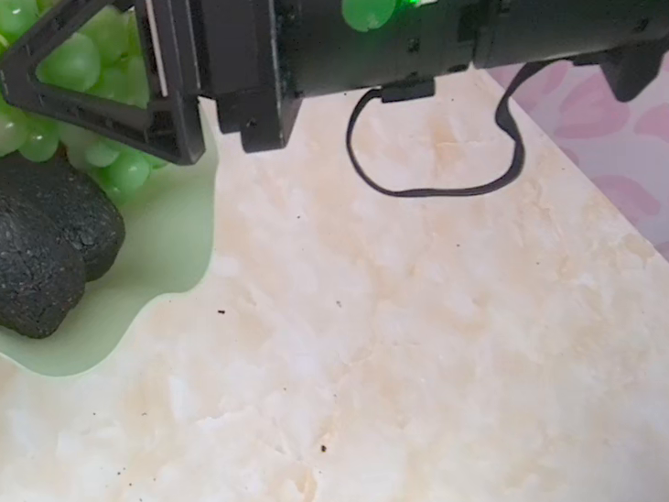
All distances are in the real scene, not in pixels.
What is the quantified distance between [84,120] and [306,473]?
0.684ft

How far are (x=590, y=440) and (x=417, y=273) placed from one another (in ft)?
0.501

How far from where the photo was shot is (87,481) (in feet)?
0.843

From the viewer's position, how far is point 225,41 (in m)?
0.188

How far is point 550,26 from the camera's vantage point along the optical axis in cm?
20.9

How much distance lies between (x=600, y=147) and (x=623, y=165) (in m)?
0.024

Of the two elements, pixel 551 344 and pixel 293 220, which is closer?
pixel 293 220

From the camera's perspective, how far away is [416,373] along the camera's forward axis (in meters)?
0.410

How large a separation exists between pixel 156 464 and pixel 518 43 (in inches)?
8.36

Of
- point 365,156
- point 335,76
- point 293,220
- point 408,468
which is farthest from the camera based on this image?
point 365,156

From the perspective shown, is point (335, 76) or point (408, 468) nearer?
point (335, 76)

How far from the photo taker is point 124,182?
306 millimetres

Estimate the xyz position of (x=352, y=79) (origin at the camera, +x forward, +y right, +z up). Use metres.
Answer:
(0.216, 0.003, 0.050)

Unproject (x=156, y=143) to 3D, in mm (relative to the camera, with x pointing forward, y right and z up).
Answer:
(203, -59, 34)

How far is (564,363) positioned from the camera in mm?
496

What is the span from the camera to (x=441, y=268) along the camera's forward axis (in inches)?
18.67

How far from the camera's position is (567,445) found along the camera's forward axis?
45.5 cm

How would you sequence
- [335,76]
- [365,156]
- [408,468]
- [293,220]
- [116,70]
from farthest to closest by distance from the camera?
[365,156], [293,220], [408,468], [116,70], [335,76]

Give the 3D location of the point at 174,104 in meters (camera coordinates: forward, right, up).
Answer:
(0.192, -0.050, 0.043)

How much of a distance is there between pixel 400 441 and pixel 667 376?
268 millimetres

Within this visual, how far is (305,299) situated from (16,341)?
7.75 inches

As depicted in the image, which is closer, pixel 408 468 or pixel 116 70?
pixel 116 70

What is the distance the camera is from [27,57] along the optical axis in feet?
0.667
